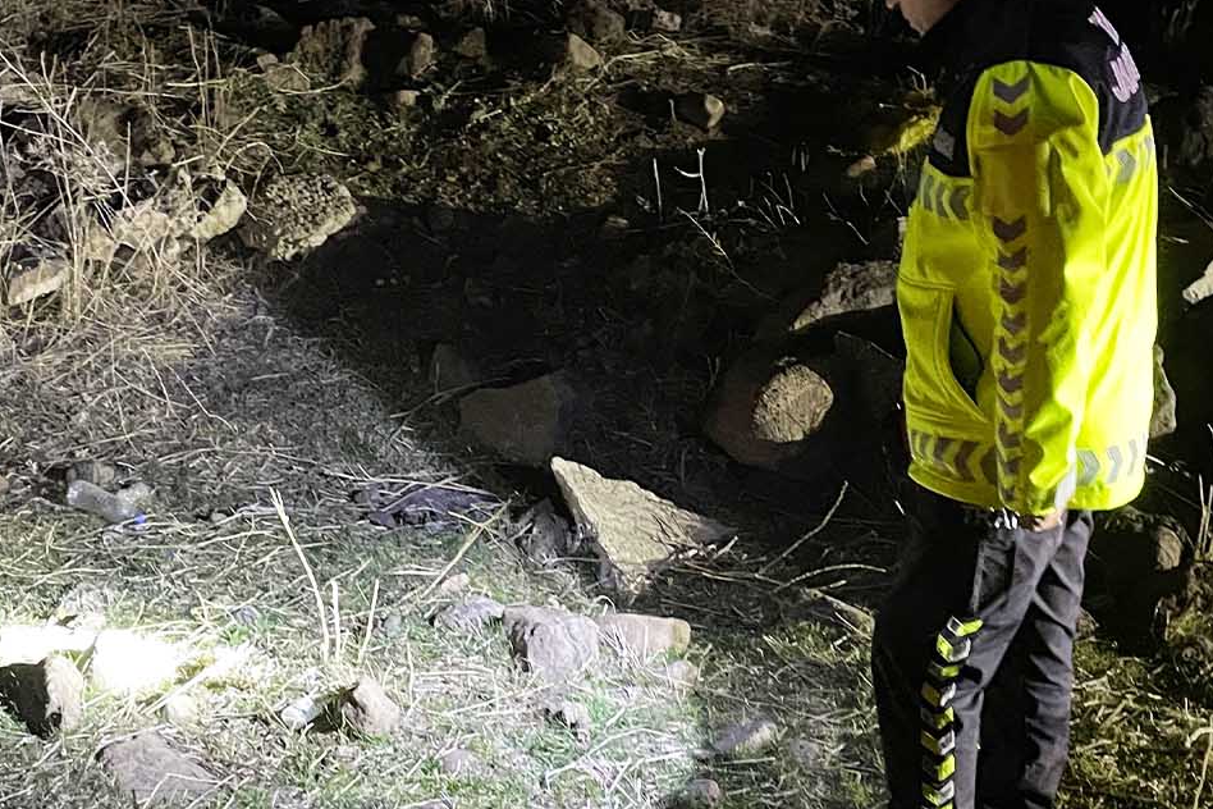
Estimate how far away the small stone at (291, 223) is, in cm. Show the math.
Endpoints: (241, 217), (358, 217)
True size: about 34.5 cm
Size in the image = 358 - 241 = 117 px
Focal length: about 1830 px
Depth = focal length * true size / size in the image = 1830 * 34.5 / 117 = 539.6 cm
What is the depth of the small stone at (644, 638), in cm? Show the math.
Endpoints: (599, 628), (692, 637)
True size: about 21.1 cm
Size in the image = sqrt((692 - 599)^2 + (637 - 628)^2) = 93 px
Depth = focal length * true size / size in the image = 1830 * 21.1 / 93 = 415.2 cm
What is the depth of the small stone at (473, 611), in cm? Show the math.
Endpoints: (432, 622), (505, 607)
True size: about 17.1 cm
Size in the image = sqrt((505 - 432)^2 + (622 - 607)^2) = 75 px
Depth = focal length * true size / size in the image = 1830 * 17.1 / 75 = 417.2 cm
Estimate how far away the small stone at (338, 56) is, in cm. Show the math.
Endpoints: (290, 53), (367, 53)
True size: about 25.8 cm
Size in the image = 367 - 290 = 77 px
Depth = focal length * true size / size in the image = 1830 * 25.8 / 77 = 613.2 cm
